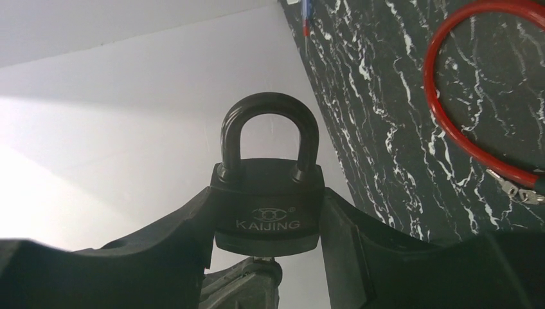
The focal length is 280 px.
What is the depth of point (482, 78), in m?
0.317
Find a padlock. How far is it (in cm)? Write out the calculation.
Location: (269, 189)
Edge pixels: (267, 93), (267, 256)
Apparent span = 256 − 93 = 163 px
Actual span ≈ 8.0 cm
Depth = focal length × actual span / apparent span = 280 × 8.0 / 163 = 13.7 cm
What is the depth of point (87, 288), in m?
0.048
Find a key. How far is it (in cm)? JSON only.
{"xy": [509, 188], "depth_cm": 32.7}
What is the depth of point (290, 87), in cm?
83.1
